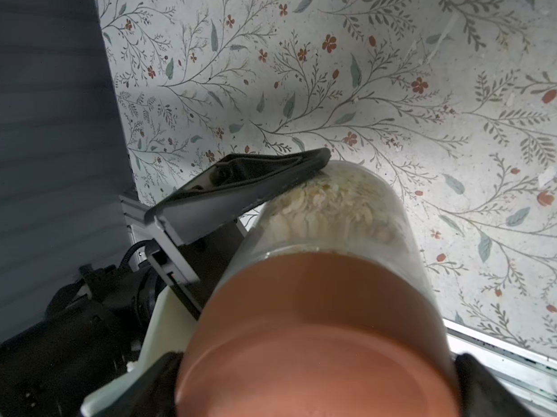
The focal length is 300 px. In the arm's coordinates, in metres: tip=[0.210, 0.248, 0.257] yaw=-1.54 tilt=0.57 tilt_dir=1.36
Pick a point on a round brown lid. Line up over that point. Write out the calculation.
Round brown lid: at (306, 394)
Spot straight below the gripper: (323, 372)
Error right in the picture ≈ 0.004 m
Error up in the picture ≈ 0.009 m, ignoring height (the point only appears below the landing spot because of the viewpoint)
Picture right, in the arm's axes = (cos(yaw), sin(yaw)) = (cos(-1.54), sin(-1.54)) = (0.031, -1.000)
Picture up, in the arm's axes = (-sin(yaw), cos(yaw)) = (1.000, 0.031)
Move = error right × picture right + error up × picture up = 0.004 × (0.031, -1.000) + 0.009 × (1.000, 0.031) = (0.009, -0.004) m
New position = tip + move = (0.210, 0.248) + (0.009, -0.004) = (0.219, 0.244) m
Distance to move = √(0.009² + (-0.004)²) = 0.010 m
Lined up before the move (within 0.02 m)? 0.010 < 0.02, so yes
